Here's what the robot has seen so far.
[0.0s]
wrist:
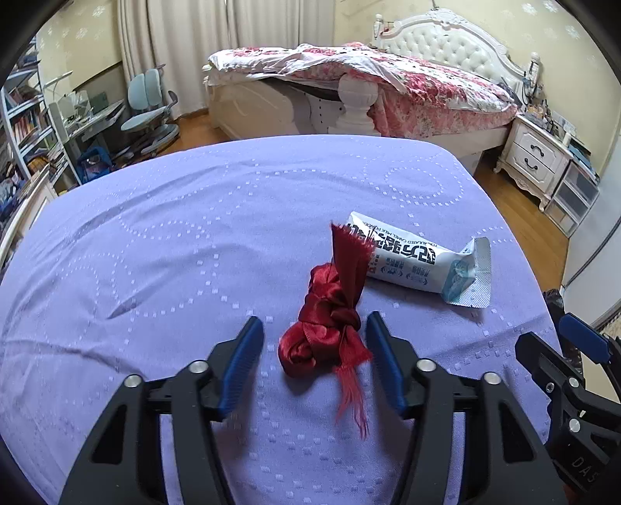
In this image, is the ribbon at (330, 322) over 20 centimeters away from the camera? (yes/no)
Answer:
no
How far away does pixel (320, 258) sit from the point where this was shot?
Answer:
~14.9 centimeters
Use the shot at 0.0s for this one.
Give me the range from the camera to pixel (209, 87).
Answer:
~137.7 centimeters
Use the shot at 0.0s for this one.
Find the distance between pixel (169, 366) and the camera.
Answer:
~10.6 centimeters
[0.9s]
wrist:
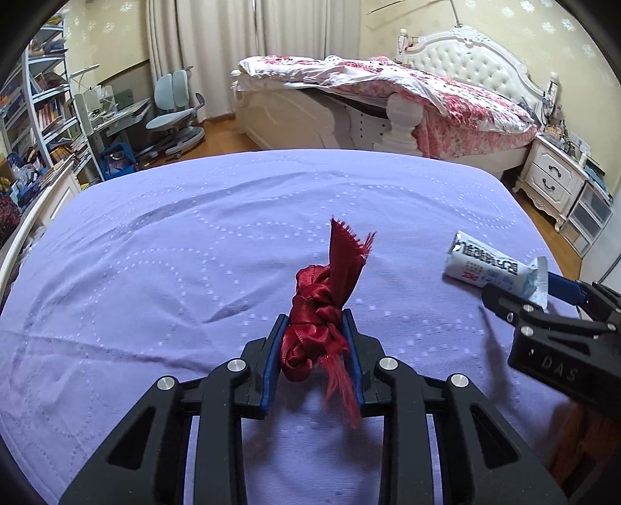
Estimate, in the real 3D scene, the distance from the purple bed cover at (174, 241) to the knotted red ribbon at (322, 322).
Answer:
~15.3 centimeters
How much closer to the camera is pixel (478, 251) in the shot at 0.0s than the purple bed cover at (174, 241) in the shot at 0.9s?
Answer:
6.4 centimeters
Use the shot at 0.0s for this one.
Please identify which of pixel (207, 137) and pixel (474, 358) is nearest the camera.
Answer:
pixel (474, 358)
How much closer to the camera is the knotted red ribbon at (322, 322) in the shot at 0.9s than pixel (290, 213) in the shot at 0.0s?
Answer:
6.9 centimeters
